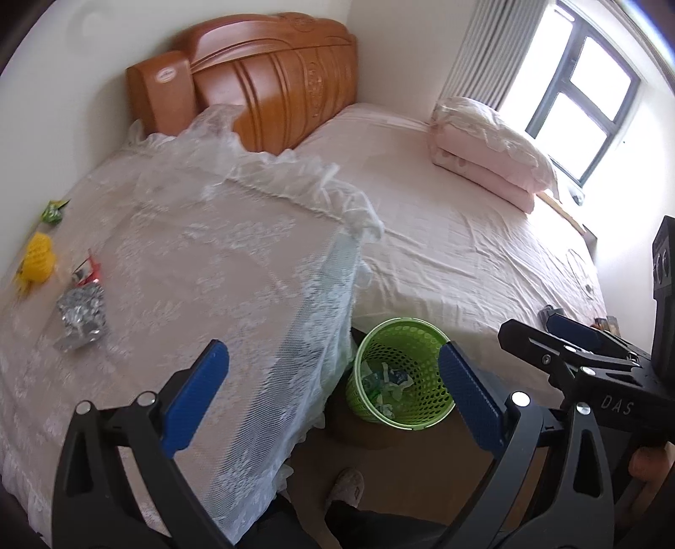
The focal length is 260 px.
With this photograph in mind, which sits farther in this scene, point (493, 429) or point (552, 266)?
point (552, 266)

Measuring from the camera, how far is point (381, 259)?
729mm

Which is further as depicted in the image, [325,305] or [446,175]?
[446,175]

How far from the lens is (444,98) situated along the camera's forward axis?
4.139 feet

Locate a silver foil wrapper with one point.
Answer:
(81, 312)

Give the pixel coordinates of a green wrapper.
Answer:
(52, 210)

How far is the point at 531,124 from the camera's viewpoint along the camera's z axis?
1523mm

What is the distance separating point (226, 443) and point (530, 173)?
4.732 feet

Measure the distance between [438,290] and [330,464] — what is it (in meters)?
0.768

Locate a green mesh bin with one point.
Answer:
(400, 373)

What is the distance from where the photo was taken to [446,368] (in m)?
0.103

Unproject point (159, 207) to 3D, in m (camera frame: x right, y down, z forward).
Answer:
(-0.251, -0.097, 0.308)

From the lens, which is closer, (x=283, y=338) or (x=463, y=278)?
(x=283, y=338)

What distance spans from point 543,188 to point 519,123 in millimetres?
1217

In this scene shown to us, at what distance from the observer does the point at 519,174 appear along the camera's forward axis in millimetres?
956

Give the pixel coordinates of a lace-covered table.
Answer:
[177,270]

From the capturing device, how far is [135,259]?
25.8 cm

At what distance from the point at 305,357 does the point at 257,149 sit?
720mm

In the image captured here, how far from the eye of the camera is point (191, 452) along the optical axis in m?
0.163

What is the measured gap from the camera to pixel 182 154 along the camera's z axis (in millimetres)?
356

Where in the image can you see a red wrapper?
(89, 271)

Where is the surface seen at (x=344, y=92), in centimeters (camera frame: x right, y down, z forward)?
(7.1, -105.3, 123.6)
